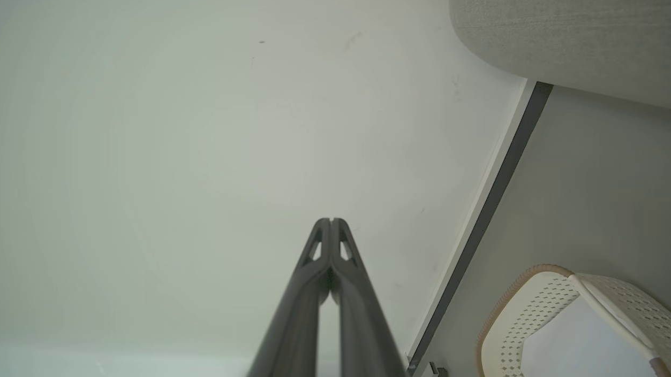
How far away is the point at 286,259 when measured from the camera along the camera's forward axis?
71.7cm

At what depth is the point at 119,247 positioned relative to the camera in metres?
0.658

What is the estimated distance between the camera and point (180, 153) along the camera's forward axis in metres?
0.564

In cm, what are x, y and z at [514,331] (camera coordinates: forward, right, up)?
(47.0, 34.4, -27.4)

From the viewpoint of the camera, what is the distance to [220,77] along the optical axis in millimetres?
504

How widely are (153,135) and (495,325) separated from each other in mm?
780

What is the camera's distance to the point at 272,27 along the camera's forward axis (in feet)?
1.549

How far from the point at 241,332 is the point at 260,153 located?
0.650m

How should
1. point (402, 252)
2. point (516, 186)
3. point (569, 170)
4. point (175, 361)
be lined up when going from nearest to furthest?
point (569, 170)
point (516, 186)
point (402, 252)
point (175, 361)

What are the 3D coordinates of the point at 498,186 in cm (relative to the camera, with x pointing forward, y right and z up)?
(65.1, 40.9, 0.6)

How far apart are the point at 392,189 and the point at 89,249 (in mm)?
809

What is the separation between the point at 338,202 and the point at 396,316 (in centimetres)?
50.7

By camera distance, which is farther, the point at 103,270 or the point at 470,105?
the point at 103,270

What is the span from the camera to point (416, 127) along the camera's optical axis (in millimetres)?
572

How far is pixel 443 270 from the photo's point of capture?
779 mm

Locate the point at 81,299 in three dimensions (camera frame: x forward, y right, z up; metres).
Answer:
(0.724, -0.772, -0.333)

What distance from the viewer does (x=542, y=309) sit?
1.454 feet

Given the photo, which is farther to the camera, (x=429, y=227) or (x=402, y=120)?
(x=429, y=227)

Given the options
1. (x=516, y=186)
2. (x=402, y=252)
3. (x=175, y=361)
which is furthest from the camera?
(x=175, y=361)

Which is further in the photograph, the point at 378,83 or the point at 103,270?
the point at 103,270

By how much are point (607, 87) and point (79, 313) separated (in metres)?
1.271

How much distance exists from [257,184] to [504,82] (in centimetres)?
57.3

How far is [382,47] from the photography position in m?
0.499
